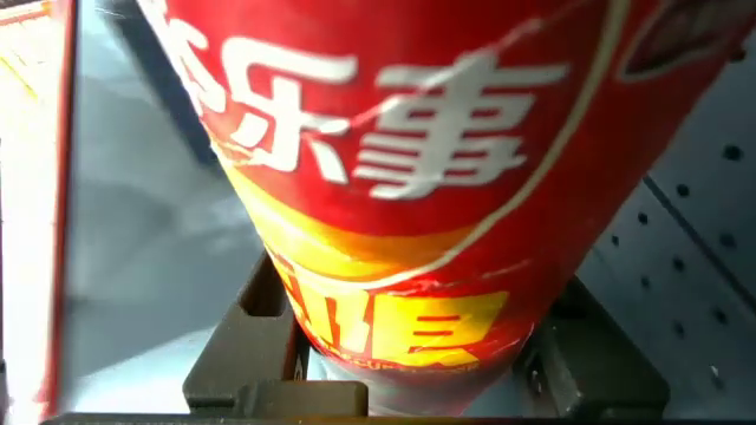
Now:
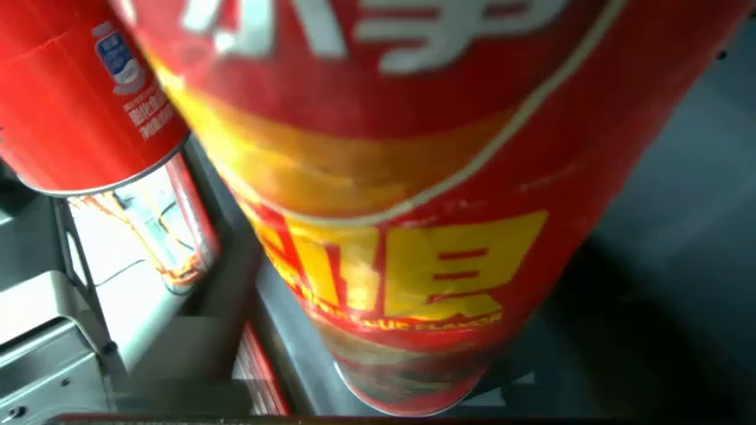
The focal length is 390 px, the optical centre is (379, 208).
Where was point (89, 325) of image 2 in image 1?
out of view
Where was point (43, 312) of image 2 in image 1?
out of view
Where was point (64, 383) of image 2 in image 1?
out of view
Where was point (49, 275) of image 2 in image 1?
out of view
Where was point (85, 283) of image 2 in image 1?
out of view
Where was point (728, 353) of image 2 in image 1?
out of view
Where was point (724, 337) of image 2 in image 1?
out of view
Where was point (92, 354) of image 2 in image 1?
out of view
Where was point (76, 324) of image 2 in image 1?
out of view
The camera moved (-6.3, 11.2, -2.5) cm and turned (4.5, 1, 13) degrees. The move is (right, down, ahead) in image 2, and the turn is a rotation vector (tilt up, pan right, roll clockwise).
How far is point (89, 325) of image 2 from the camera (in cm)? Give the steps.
Match in image 1: out of view, so can't triangulate
Depth ≈ 31.8 cm
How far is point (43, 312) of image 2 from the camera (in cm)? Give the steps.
Match in image 1: out of view, so can't triangulate
Depth ≈ 30.7 cm
